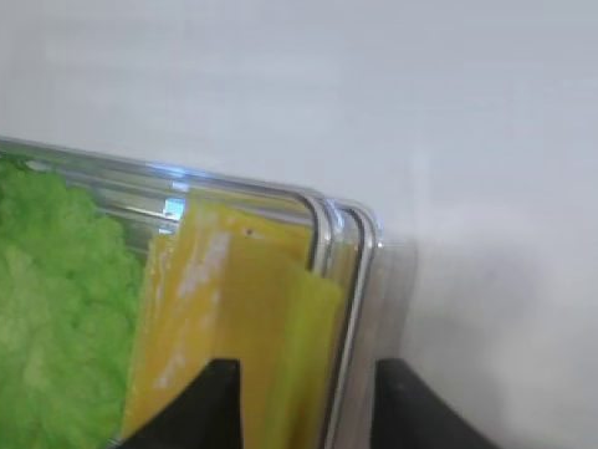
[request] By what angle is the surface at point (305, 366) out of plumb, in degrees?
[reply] Roughly 28°
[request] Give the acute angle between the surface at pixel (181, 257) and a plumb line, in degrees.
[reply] Roughly 79°
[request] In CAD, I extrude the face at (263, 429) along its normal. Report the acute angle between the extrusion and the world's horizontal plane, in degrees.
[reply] Roughly 69°
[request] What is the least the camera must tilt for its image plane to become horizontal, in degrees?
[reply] Roughly 32°
